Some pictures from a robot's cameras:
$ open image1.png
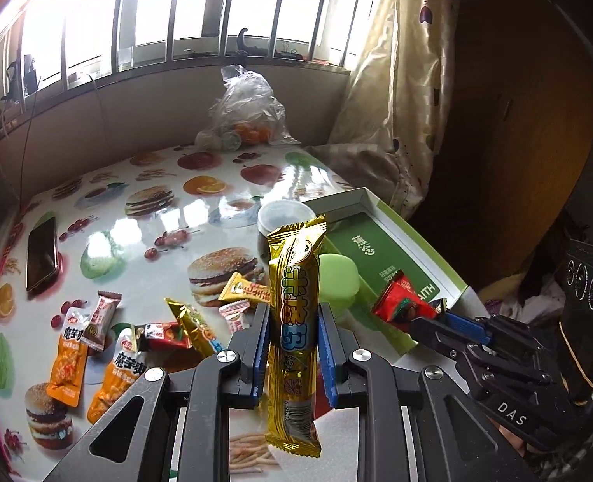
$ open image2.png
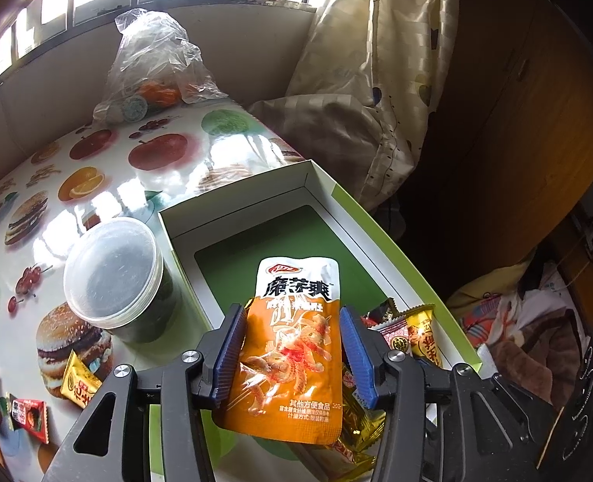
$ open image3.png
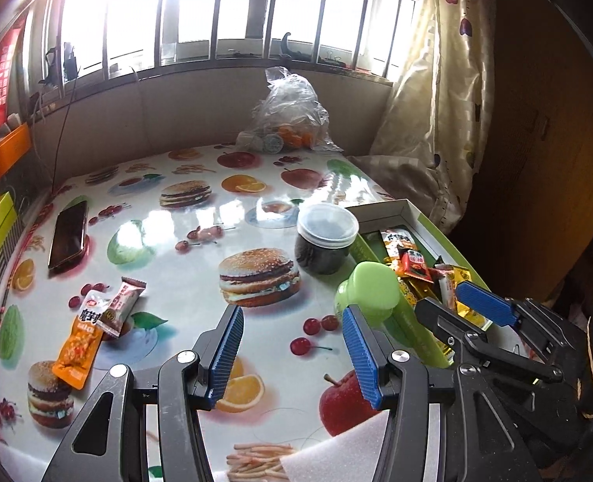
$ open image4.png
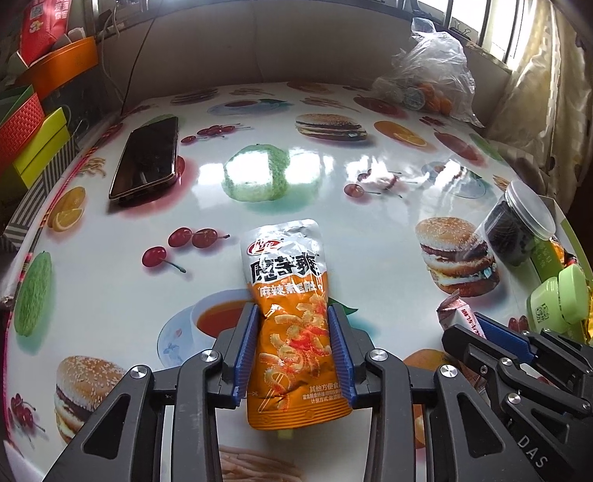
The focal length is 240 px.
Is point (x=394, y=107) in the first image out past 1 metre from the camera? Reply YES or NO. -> NO
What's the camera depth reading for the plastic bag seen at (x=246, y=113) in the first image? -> That's 0.463 metres.
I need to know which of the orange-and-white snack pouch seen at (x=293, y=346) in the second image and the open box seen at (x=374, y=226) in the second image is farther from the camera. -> The open box.
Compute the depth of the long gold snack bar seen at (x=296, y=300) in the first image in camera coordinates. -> Close to 0.107 metres.
